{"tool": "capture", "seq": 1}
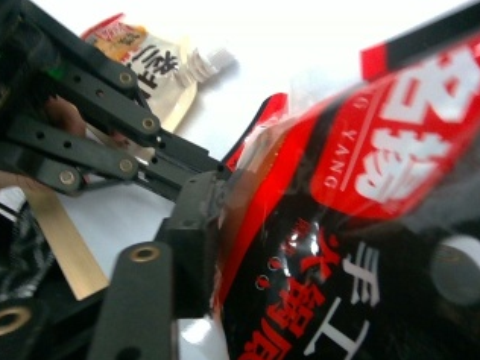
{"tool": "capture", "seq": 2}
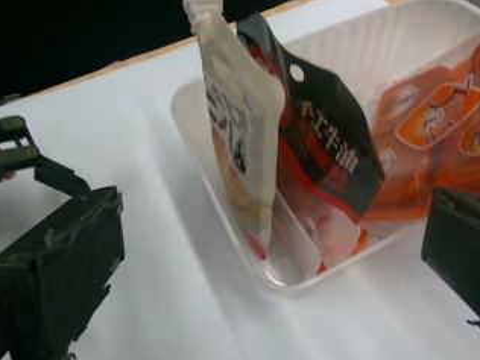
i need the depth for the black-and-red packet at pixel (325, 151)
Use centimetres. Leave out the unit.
15.4

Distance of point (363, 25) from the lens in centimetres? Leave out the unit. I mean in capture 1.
17.6

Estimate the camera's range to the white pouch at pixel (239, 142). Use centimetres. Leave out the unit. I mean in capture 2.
16.3

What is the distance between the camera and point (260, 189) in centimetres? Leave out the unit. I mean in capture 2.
16.8

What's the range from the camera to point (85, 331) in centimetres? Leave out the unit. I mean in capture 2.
23.2

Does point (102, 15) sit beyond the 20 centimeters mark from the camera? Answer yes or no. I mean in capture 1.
Yes.

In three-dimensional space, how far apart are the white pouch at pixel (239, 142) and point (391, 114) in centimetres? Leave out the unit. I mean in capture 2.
16.0

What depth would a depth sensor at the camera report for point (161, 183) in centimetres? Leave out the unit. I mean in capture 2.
29.2

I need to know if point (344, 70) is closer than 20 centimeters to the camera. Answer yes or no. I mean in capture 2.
No.

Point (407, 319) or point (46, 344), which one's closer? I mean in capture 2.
point (46, 344)

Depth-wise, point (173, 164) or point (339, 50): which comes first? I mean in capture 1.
point (173, 164)

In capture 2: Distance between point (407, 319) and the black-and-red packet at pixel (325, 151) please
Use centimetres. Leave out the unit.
14.1

